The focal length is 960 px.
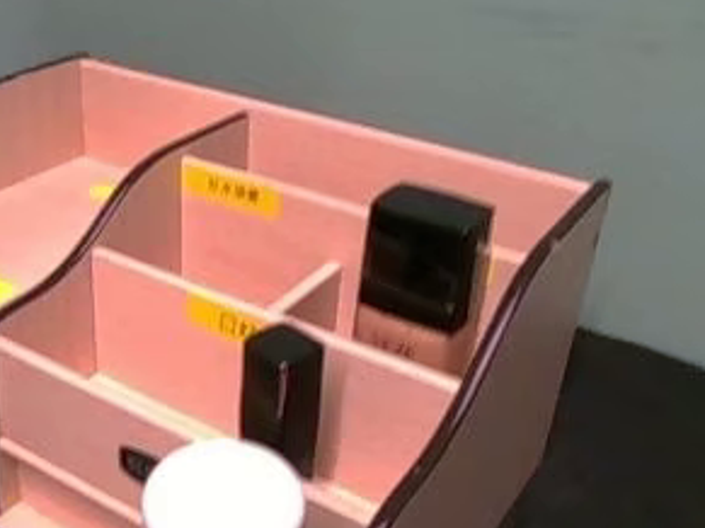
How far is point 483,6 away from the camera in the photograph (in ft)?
1.762

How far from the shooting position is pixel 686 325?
1.813ft

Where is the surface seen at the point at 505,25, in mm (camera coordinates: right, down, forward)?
(79, -128, 535)

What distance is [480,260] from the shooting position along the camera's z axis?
13.47 inches

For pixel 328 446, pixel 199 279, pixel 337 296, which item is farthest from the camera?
pixel 199 279

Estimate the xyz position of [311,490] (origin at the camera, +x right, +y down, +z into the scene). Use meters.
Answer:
(-0.013, 0.067, 0.281)

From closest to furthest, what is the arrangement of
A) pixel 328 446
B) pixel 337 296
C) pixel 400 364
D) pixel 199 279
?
pixel 400 364 → pixel 328 446 → pixel 337 296 → pixel 199 279

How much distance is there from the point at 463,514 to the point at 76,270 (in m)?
0.173

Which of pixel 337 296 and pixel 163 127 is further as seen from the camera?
pixel 163 127

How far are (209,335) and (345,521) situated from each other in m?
0.107

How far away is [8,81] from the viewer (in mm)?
450

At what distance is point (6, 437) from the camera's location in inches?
13.89

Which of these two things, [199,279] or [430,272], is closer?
[430,272]

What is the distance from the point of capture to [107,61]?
68.1cm

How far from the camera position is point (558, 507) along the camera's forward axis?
0.423 meters

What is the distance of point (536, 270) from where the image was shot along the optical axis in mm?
325

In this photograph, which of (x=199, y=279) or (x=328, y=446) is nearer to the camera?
(x=328, y=446)

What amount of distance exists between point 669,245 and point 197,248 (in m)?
0.263

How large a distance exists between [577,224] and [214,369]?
14.2 centimetres

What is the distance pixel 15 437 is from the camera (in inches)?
13.77

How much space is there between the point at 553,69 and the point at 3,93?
0.287m

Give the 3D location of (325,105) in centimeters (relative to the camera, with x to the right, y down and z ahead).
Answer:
(-1.8, -9.9, 60.8)

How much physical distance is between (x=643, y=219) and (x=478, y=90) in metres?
0.113
